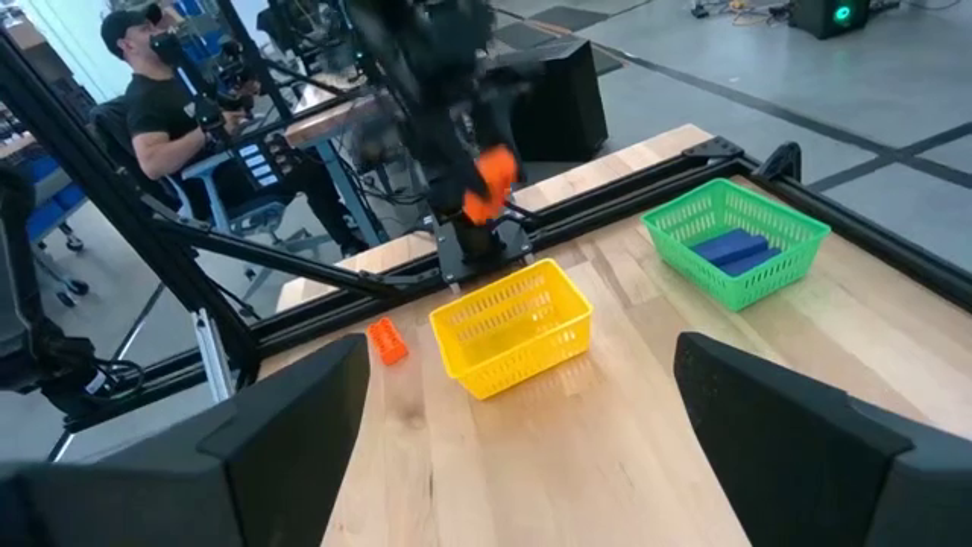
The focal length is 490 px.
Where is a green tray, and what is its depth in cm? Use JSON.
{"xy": [720, 207], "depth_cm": 58.1}
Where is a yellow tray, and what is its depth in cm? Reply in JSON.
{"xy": [514, 327], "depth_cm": 56.7}
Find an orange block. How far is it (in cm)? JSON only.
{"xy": [383, 333], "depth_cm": 61.8}
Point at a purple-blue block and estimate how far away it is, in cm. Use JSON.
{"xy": [734, 245], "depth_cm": 52.6}
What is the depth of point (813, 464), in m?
0.069
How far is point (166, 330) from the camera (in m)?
2.762
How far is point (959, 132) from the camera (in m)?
1.932
